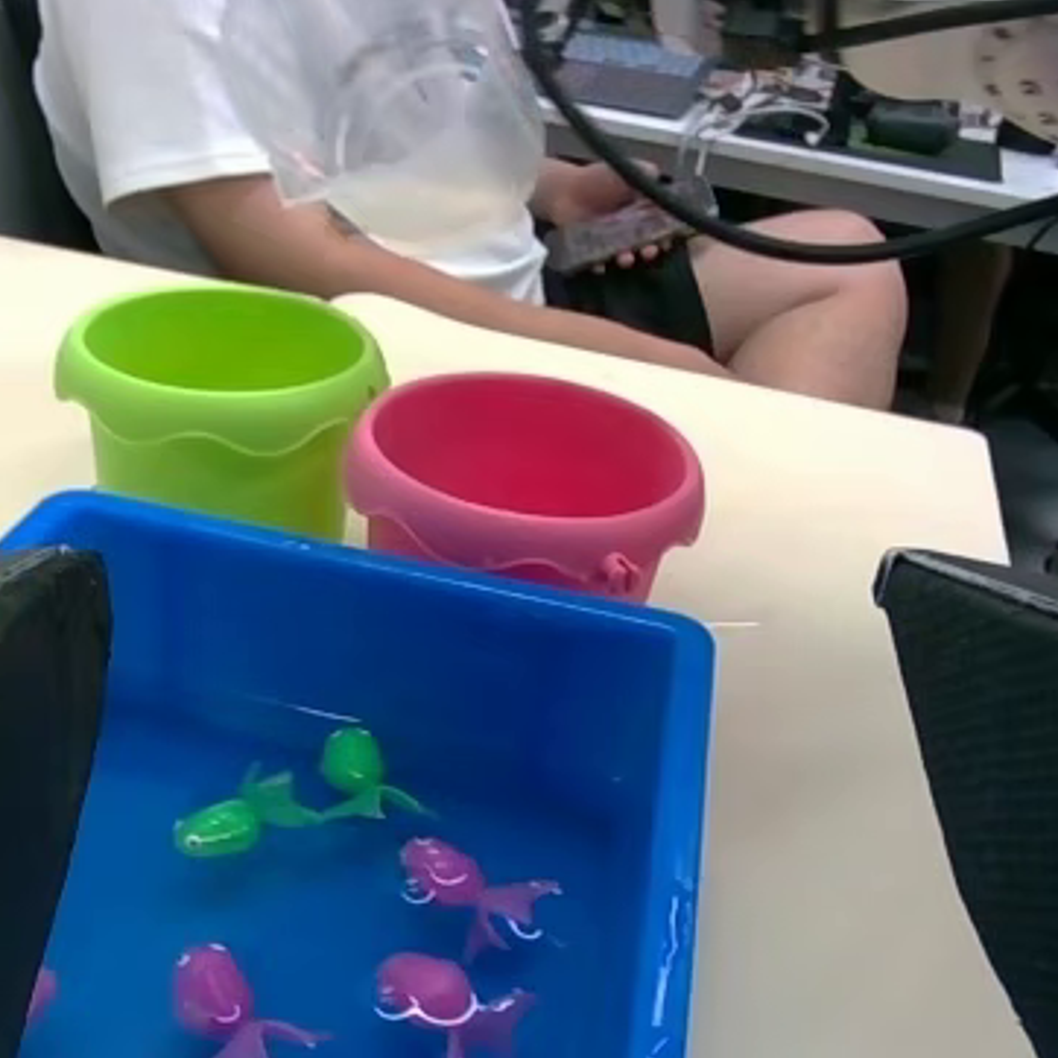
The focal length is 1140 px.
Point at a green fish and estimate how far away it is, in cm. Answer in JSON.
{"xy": [220, 831], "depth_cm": 30.6}
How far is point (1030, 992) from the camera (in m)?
0.077
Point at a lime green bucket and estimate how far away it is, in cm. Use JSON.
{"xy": [220, 396], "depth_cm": 36.0}
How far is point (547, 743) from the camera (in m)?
0.312
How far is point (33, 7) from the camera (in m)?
0.876
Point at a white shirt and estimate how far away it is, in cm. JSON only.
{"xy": [130, 86], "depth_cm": 76.5}
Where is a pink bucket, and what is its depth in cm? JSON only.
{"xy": [539, 480], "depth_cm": 40.4}
